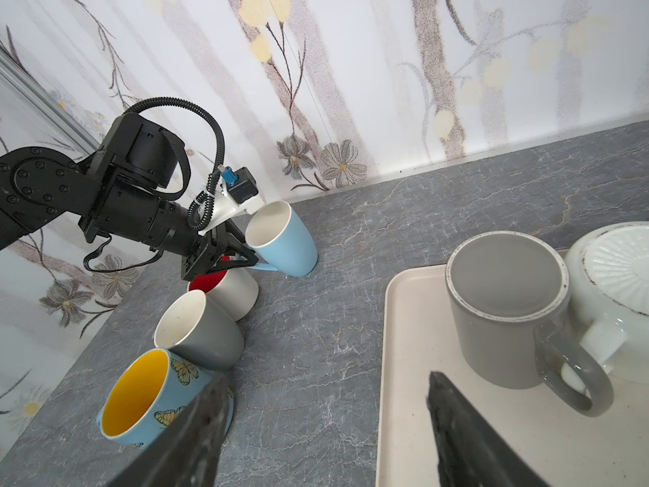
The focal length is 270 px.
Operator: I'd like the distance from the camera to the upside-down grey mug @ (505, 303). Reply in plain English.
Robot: It's about 18.7 cm away.
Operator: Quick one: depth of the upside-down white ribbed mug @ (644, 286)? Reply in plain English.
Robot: It's roughly 17.8 cm from the lens.
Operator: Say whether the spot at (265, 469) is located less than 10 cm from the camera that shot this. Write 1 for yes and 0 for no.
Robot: 0
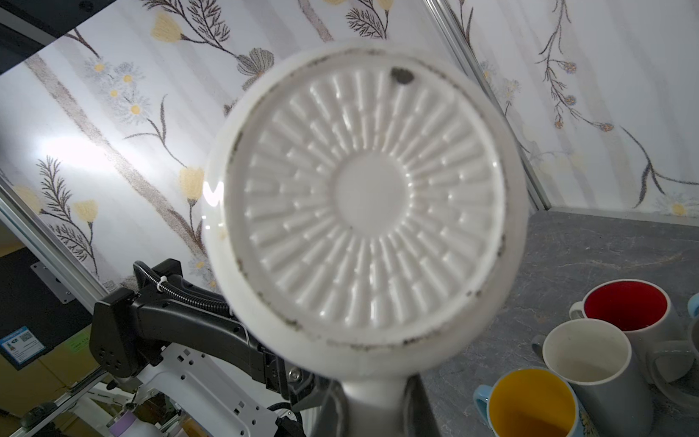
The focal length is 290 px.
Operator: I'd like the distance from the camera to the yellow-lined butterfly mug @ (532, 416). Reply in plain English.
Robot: It's about 29.1 cm away.
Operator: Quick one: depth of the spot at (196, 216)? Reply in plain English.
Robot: It's roughly 72.8 cm from the lens.
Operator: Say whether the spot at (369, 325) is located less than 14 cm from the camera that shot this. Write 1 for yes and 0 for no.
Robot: 1
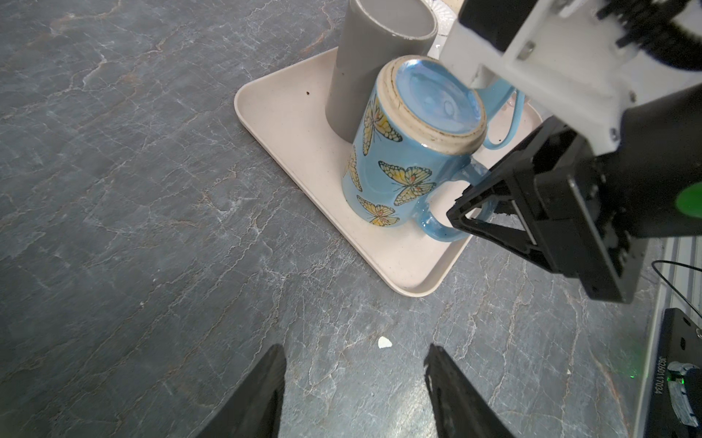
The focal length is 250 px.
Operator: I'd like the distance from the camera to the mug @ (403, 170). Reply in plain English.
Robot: It's about 17.6 cm away.
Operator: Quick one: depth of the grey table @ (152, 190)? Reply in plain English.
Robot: It's roughly 20.3 cm from the lens.
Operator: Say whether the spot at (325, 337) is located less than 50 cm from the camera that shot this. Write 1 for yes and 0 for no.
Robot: 1
